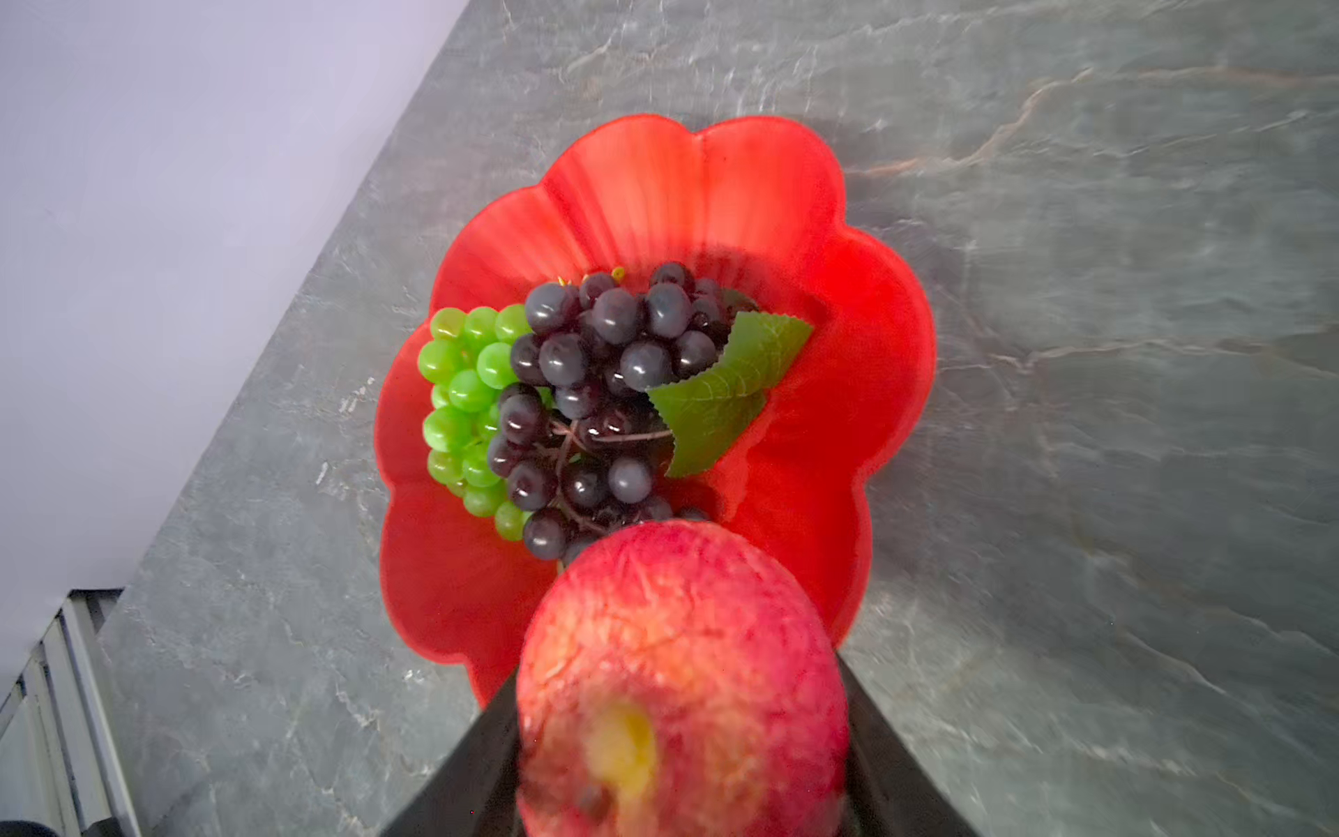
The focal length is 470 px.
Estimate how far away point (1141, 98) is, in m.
0.190
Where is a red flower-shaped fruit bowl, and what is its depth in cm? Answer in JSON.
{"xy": [727, 199], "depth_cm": 22.0}
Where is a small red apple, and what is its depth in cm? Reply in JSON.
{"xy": [681, 699], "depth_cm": 6.3}
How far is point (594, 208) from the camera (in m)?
0.254
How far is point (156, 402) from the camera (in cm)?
41.7
